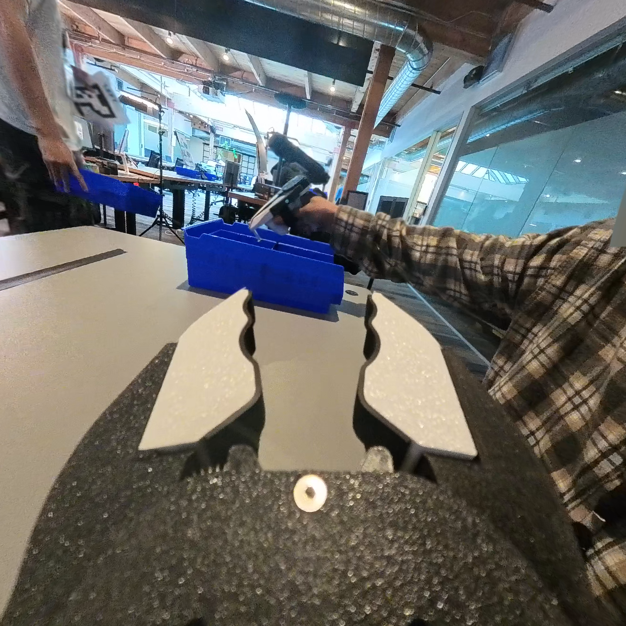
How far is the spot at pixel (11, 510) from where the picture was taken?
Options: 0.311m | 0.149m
0.149m
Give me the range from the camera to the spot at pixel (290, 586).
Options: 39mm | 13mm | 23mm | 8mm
39mm
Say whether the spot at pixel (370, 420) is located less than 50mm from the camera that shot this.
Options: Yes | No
No
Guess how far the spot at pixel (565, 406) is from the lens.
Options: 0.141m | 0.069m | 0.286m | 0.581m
0.286m
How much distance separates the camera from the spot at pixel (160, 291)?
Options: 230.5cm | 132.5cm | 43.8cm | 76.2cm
43.8cm
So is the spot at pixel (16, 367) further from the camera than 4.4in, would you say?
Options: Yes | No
Yes
